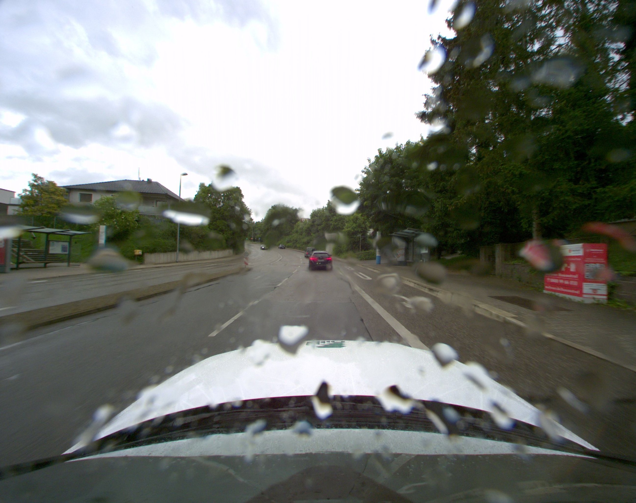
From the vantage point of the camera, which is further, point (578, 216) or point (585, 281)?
point (578, 216)

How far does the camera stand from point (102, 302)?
6.60 metres

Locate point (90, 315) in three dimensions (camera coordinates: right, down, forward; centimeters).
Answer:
(-549, 153, 562)

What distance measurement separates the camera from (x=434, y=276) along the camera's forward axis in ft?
42.2

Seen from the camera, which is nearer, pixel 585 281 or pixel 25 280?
pixel 585 281

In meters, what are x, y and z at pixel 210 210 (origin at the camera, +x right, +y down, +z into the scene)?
(-18.76, -6.53, 39.77)

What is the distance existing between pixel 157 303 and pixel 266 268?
1399cm

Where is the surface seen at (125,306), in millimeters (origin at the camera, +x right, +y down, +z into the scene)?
(-5434, 1545, 6580)

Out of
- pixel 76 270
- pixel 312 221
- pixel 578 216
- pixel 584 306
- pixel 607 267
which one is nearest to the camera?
pixel 584 306

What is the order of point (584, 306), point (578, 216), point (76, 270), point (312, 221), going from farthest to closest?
point (312, 221)
point (76, 270)
point (578, 216)
point (584, 306)

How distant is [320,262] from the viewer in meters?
17.9

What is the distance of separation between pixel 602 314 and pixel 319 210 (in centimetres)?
7317

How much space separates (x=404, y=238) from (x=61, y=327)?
72.8 ft

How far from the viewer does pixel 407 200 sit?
20023mm

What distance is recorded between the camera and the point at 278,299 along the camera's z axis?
7.64 meters

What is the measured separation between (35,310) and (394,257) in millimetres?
21259

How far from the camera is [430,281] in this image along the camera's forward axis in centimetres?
1063

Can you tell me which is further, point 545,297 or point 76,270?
point 76,270

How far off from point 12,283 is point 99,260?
1130 cm

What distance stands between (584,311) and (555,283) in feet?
7.92

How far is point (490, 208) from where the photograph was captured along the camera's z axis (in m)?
15.4

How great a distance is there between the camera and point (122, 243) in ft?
84.5

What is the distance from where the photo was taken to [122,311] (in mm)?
6108
